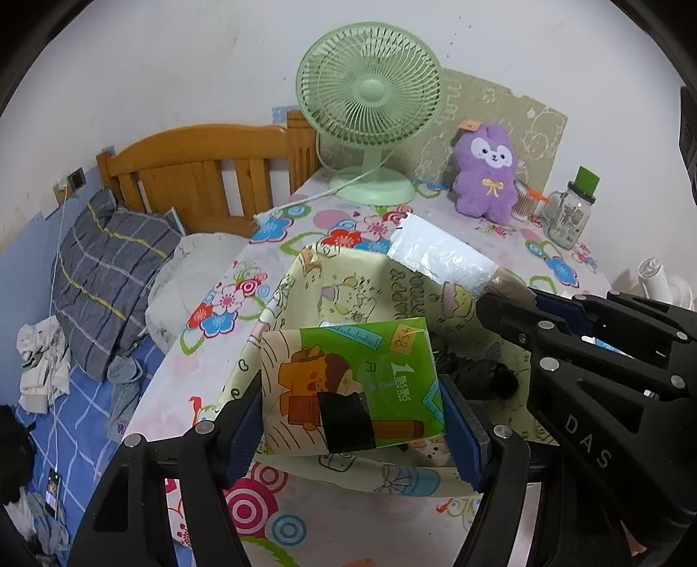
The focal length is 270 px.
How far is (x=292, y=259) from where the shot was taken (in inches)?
13.64

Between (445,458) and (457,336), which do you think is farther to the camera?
(457,336)

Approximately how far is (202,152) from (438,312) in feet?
2.444

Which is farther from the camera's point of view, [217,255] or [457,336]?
[217,255]

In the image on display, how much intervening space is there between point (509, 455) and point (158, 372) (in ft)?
0.981

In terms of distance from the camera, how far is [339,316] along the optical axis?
0.253 meters

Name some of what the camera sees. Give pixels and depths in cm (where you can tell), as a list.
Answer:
- cream fabric bin (349, 279): 22.0 cm
- glass jar (569, 214)
- green tissue pack (349, 380): 10.0 cm
- purple plush toy (484, 175): 42.1 cm
- green fan (370, 114): 30.8 cm

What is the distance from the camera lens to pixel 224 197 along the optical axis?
698 millimetres

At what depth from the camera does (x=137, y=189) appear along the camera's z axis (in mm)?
700

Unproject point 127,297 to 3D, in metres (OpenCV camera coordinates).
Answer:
(-0.607, -0.020, 0.539)

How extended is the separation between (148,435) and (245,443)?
0.201 m

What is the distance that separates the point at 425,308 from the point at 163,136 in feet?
2.867

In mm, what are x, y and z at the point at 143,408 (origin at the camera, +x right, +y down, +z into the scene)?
(-208, 103, 194)

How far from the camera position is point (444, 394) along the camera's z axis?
0.096 meters

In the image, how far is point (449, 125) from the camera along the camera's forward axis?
1.522 ft

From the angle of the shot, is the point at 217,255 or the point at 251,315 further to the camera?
the point at 217,255

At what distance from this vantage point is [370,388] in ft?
0.323

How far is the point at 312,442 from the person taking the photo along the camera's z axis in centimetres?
8.9
